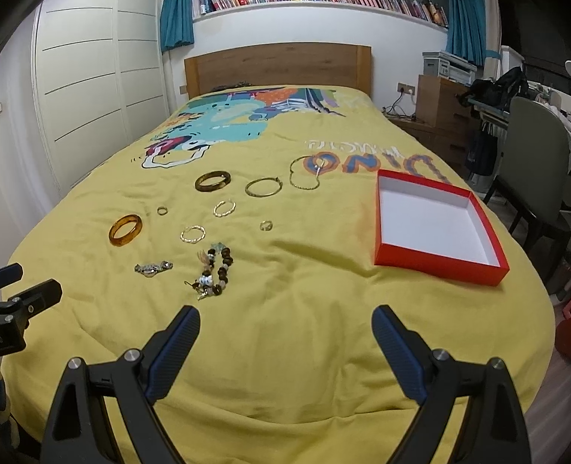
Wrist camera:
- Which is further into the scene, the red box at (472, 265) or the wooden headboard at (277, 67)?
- the wooden headboard
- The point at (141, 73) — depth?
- 1.25 m
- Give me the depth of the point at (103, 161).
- 1.10 m
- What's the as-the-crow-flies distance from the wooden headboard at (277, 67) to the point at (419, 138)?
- 1.24 m
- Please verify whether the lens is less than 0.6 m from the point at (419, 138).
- no
